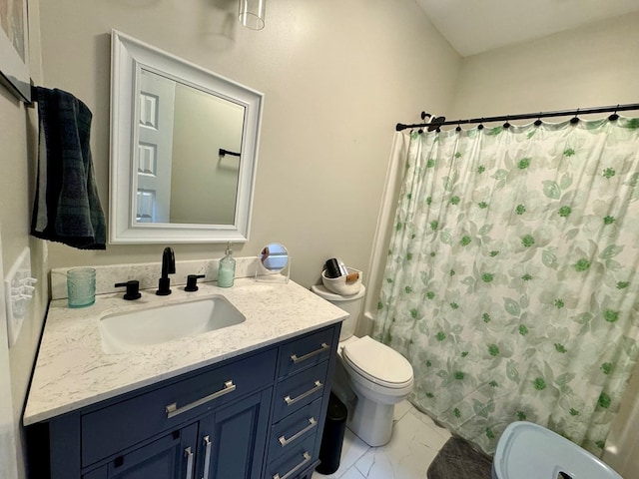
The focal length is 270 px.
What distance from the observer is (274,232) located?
1470 mm

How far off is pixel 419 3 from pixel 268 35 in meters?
1.23

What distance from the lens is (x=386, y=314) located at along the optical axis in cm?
205

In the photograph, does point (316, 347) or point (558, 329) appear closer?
point (316, 347)

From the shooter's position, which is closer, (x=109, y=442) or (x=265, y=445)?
(x=109, y=442)

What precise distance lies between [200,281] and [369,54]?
5.33ft

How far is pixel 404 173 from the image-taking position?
2.00 meters

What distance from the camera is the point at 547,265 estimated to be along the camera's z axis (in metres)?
1.39

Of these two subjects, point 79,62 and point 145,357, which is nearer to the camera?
point 145,357

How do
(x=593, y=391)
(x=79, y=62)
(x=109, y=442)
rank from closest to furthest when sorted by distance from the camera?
(x=109, y=442) < (x=79, y=62) < (x=593, y=391)

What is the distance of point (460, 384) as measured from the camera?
1.71m

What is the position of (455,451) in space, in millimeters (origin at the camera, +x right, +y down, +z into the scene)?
(822, 1280, 1605)

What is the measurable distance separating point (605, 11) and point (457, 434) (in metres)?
2.70

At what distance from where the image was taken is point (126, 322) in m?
0.95

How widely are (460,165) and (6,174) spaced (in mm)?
1921

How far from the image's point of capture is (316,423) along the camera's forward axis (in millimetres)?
1198

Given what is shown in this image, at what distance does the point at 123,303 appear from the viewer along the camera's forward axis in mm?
979

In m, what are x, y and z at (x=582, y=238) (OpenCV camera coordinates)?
(1.29, -0.01, 1.30)

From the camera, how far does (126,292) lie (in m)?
1.03

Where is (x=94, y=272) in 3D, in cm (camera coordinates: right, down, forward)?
(-80, 12, 94)

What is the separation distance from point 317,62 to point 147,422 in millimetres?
1639

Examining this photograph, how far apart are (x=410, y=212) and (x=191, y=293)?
1.51 meters

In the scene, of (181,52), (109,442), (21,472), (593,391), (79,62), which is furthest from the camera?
(593,391)
